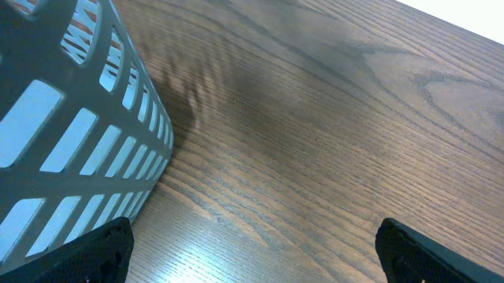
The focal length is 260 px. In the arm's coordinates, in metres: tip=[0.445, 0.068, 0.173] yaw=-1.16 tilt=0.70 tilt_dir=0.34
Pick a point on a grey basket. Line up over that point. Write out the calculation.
Grey basket: pixel (87, 132)
Going straight down, the gripper lands at: (242, 215)
Gap right in the picture ≈ -0.065 m
Gap up in the picture ≈ 0.037 m
Picture right, in the arm's axes = (cos(yaw), sin(yaw)) = (cos(-1.16), sin(-1.16)) = (0.399, -0.917)
Picture up, in the arm's axes = (-sin(yaw), cos(yaw)) = (0.917, 0.399)
Move = gap right × picture right + gap up × picture up = -0.065 × (0.399, -0.917) + 0.037 × (0.917, 0.399) = (0.008, 0.074) m
Goal = tip + move = (0.445, 0.068) + (0.008, 0.074) = (0.453, 0.142) m
Distance to move = √(0.008² + 0.074²) = 0.074 m
Lined up before the move (within 0.02 m)? 0.074 ≥ 0.02, so no
